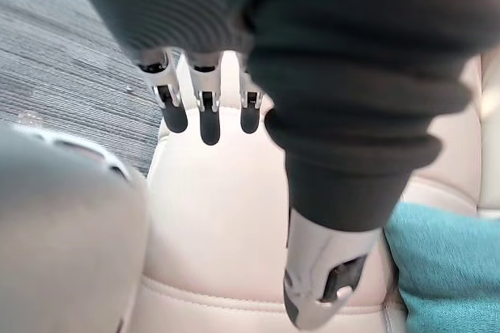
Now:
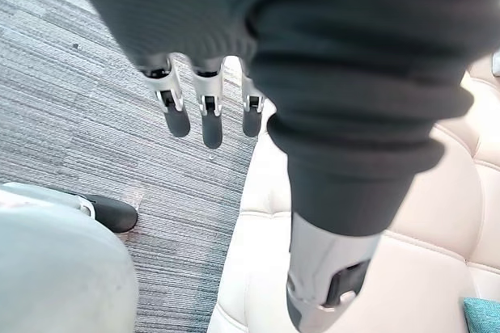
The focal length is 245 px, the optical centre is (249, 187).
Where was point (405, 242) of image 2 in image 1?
hidden
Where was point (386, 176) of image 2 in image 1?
on the gripper
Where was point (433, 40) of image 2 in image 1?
on the gripper
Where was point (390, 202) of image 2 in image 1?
on the gripper
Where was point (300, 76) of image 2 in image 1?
on the gripper
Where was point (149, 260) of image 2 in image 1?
hidden
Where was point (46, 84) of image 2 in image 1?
out of view
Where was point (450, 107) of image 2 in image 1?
on the gripper
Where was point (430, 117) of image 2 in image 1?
on the gripper
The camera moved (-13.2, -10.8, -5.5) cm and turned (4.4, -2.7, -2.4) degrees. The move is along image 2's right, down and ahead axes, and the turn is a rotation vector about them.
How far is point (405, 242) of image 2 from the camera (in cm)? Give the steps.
Match in image 1: hidden, so can't triangulate
Estimated depth ≈ 30.3 cm
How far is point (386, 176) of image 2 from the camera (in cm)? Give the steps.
Match in image 1: it moves with the camera, so can't triangulate
Estimated depth ≈ 5.4 cm
